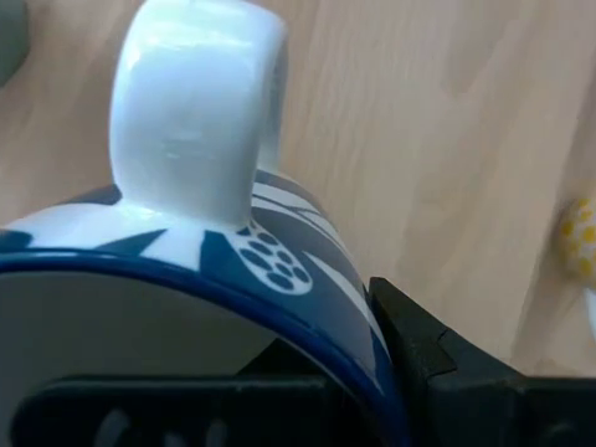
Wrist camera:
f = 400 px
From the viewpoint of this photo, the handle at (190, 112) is 0.068 m away.
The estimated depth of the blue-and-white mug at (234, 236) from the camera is 0.073 m.
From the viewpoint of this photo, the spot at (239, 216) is 0.075 m away.
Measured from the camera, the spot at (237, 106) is 0.068 m away.
